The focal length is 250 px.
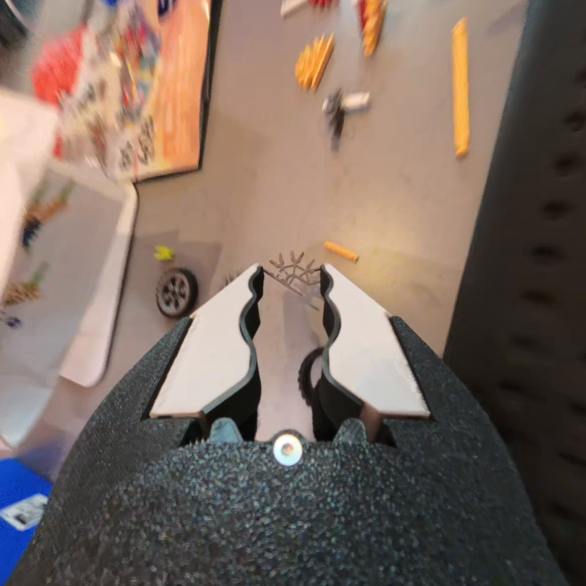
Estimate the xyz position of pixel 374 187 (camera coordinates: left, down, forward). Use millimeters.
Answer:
(-57, -73, 170)

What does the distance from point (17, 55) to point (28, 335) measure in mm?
3760

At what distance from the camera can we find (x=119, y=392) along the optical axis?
0.067m

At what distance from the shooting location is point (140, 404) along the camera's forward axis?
0.064m

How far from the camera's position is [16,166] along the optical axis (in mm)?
111

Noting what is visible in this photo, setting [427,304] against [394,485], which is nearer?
[394,485]

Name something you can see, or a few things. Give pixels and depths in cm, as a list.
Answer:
- flat grey snowflake-shaped connector [293, 274]: 18.3 cm
- spoked wheel [176, 296]: 22.4 cm
- grey table [285, 196]: 19.7 cm
- dark mat [523, 285]: 11.8 cm
- short yellow rod [341, 251]: 17.1 cm
- long yellow rod [460, 88]: 15.0 cm

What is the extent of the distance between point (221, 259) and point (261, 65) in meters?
0.178

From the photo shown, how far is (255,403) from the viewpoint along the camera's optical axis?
7.6 centimetres

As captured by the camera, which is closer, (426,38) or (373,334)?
(373,334)

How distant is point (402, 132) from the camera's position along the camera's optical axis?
16.7cm

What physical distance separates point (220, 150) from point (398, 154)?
0.157 meters

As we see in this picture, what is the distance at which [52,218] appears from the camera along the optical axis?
0.555 feet

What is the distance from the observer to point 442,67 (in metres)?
0.161

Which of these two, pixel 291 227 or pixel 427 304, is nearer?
pixel 427 304

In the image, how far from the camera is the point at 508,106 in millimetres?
136

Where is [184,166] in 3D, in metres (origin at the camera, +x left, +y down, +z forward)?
(0.104, -0.121, 0.235)

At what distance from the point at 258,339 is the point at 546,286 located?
0.169m
